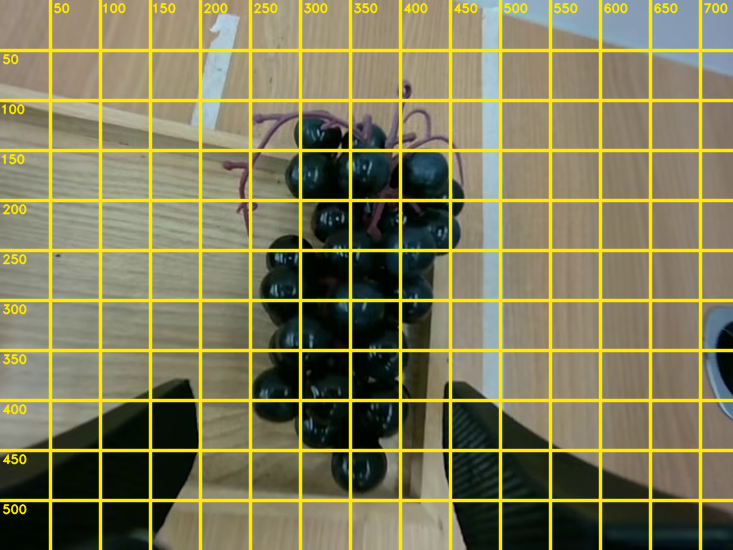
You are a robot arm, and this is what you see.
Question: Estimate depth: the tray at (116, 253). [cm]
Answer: 19.7 centimetres

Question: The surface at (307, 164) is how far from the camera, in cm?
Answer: 17.7 centimetres

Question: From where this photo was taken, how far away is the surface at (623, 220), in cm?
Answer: 27.6 centimetres

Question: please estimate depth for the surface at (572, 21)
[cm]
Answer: 30.4 centimetres

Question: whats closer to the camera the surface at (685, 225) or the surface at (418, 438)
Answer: the surface at (418, 438)

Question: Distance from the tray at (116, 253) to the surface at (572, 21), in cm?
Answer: 32.2 centimetres

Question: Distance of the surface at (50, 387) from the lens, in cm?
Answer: 17.7 centimetres

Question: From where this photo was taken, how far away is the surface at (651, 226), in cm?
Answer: 27.9 centimetres

